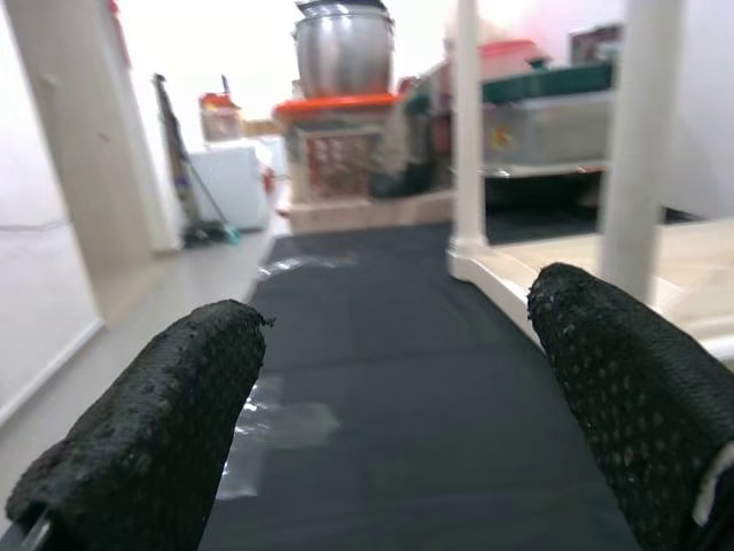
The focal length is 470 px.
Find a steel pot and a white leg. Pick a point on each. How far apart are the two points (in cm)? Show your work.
Steel pot: pixel (345, 43), depth ~ 120.3 cm
White leg: pixel (650, 54), depth ~ 27.9 cm
Difference across the image ~ 51.0 cm
Depth difference = 120.3 - 27.9 = 92.4 cm
Distance = sqrt(difference across the image**2 + depth difference**2) = sqrt(51.0**2 + 92.4**2) = 105.5 cm
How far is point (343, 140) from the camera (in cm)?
124.7
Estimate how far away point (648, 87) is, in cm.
28.4
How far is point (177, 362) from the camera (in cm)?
6.9
